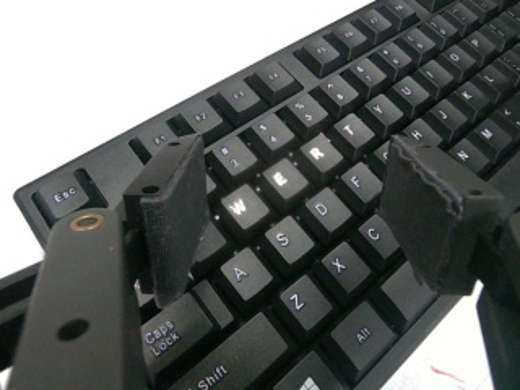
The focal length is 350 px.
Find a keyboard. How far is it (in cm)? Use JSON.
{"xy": [480, 77], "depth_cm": 16.7}
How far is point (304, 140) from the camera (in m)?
0.144
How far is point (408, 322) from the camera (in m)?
0.117
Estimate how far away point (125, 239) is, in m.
0.072
